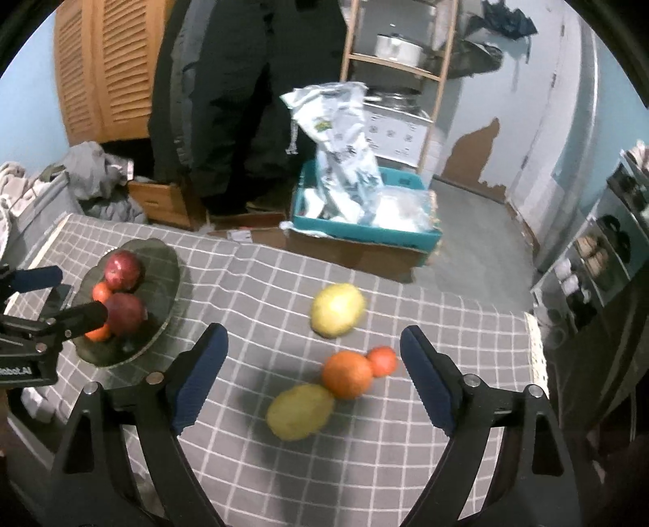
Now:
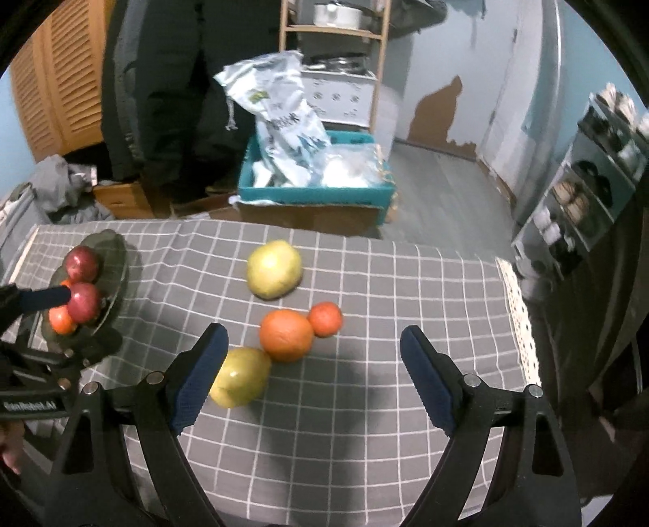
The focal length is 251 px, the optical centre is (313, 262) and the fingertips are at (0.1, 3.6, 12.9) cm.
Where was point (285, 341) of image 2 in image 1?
[346, 380]
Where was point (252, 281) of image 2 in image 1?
[319, 320]
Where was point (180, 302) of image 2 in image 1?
[238, 330]
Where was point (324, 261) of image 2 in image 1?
[381, 305]
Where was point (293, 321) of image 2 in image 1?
[355, 362]
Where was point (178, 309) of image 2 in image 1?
[235, 338]
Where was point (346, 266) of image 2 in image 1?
[400, 312]
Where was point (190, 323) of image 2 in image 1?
[248, 353]
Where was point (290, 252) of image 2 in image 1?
[359, 298]
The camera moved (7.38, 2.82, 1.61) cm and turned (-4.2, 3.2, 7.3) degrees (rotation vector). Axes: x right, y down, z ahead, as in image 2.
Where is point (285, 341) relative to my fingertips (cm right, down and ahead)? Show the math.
Same point in image 1: (346, 380)
Lens distortion: too large to triangulate
Depth by eye ≈ 25.9 cm
Right of the camera ≈ -3.1 cm
Down from the camera ≈ 8.5 cm
From the fingertips = (right, down, depth) - fingertips = (-3.1, 8.5, 25.9) - (0.1, 3.6, 12.9) = (-3.2, 4.9, 13.0) cm
Would the fingertips close on that exact spot? no
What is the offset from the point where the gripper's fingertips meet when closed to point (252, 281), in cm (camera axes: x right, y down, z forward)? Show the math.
Same point in image 1: (319, 320)
Lens distortion: small
Corrected for the turn = (319, 320) rotated by (4.2, -3.2, -7.3) degrees = (311, 301)
Parallax in x = 311 - 252 = 59 px
Pixels from centre = 311 - 313 = -2 px
Depth = (focal length × move right - pixels from centre × move ahead) / parallax = (251 × 7.38 - (-2) × 1.61) / 59 = (1852.38 - (-3.22)) / 59 = 1855.6 / 59 = 31.5 cm
Right of the camera ≈ -7.8 cm
Down from the camera ≈ 2.5 cm
From the fingertips = (right, down, depth) - fingertips = (-7.8, 2.5, 31.5) - (0.1, 3.6, 12.9) = (-7.9, -1.1, 18.6) cm
Would the fingertips close on that exact spot? no
